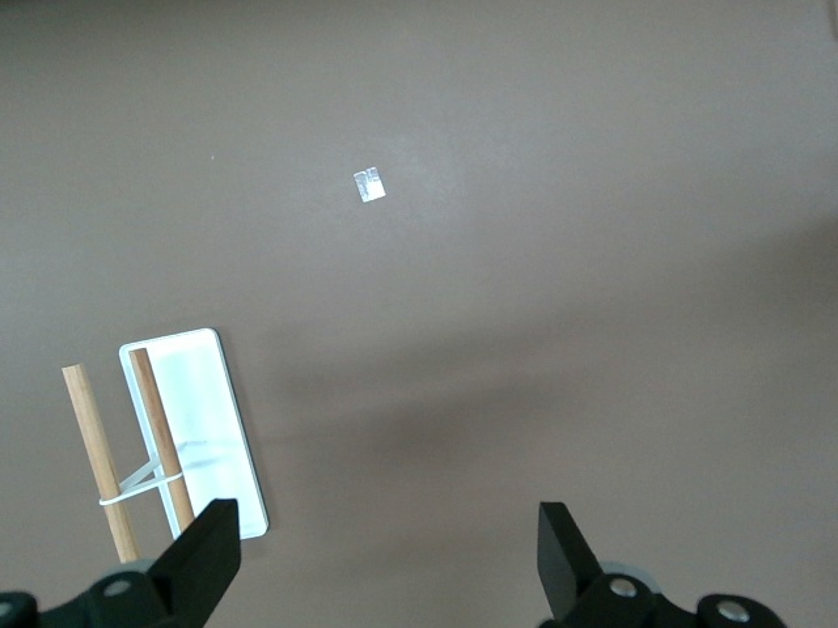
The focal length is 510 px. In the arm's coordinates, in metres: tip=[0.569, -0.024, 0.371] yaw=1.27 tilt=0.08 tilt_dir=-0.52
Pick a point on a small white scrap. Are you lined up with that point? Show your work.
Small white scrap: at (368, 179)
Spot straight below the gripper: (419, 320)
Gap right in the image: about -0.048 m
Gap up in the image: about 0.144 m
Image right, in the arm's axes = (cos(yaw), sin(yaw)) = (cos(1.27), sin(1.27)) = (0.296, 0.955)
Image up, in the arm's axes = (-sin(yaw), cos(yaw)) = (-0.955, 0.296)
Move = gap right * image right + gap up * image up = -0.048 * (0.296, 0.955) + 0.144 * (-0.955, 0.296) = (-0.152, -0.003) m
Target = tip + move = (0.569, -0.024) + (-0.152, -0.003) = (0.417, -0.027) m
Distance to move = sqrt((-0.152)^2 + (-0.003)^2) = 0.152 m
Lined up (within 0.02 m)? 0.152 >= 0.02, so no
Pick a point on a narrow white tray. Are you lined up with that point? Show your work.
Narrow white tray: at (187, 360)
Spot straight below the gripper: (419, 320)
Gap right in the image: about -0.247 m
Gap up in the image: about -0.037 m
Image right, in the arm's axes = (cos(yaw), sin(yaw)) = (cos(1.27), sin(1.27)) = (0.296, 0.955)
Image up, in the arm's axes = (-sin(yaw), cos(yaw)) = (-0.955, 0.296)
Move = gap right * image right + gap up * image up = -0.247 * (0.296, 0.955) + (-0.037) * (-0.955, 0.296) = (-0.038, -0.247) m
Target = tip + move = (0.569, -0.024) + (-0.038, -0.247) = (0.531, -0.271) m
Distance to move = sqrt((-0.038)^2 + (-0.247)^2) = 0.250 m
Lined up (within 0.02 m)? 0.250 >= 0.02, so no
